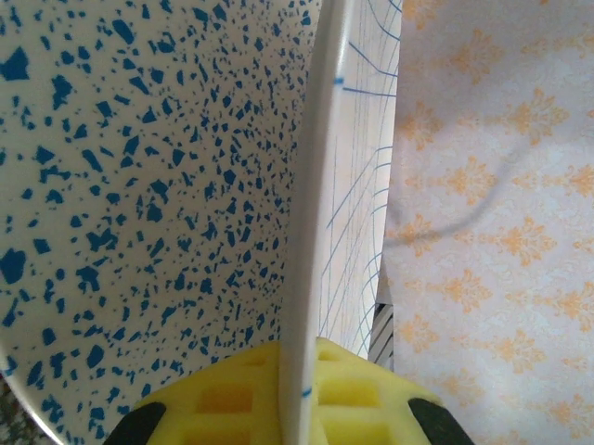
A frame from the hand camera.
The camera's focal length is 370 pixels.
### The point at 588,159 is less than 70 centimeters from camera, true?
Yes

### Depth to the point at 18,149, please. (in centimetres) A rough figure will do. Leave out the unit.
9

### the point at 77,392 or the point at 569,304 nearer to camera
point at 77,392

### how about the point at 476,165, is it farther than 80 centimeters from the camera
No

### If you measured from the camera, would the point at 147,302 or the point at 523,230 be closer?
point at 147,302

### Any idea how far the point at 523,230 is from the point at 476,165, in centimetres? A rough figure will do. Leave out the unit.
9

